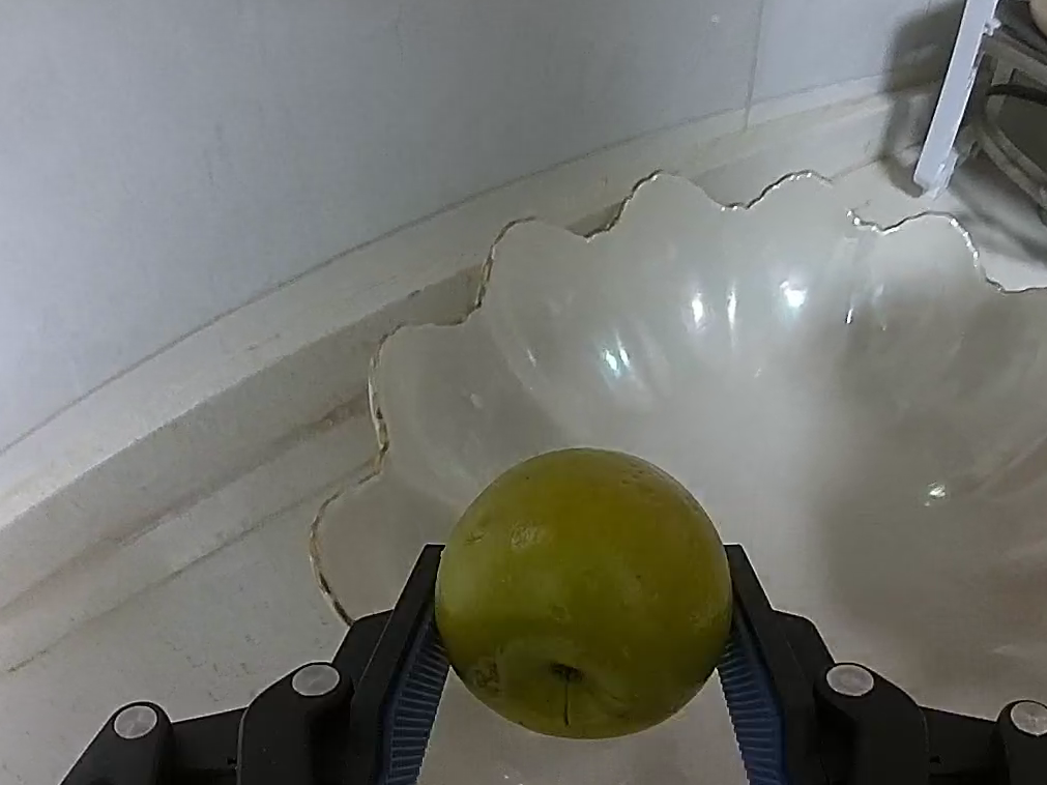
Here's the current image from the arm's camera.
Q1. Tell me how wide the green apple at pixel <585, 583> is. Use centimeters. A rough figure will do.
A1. 4

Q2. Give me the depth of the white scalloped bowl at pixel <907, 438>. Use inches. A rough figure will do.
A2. 9

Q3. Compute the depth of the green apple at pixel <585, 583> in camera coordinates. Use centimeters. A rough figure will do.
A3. 8

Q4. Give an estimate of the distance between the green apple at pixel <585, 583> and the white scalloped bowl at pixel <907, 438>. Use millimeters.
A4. 198

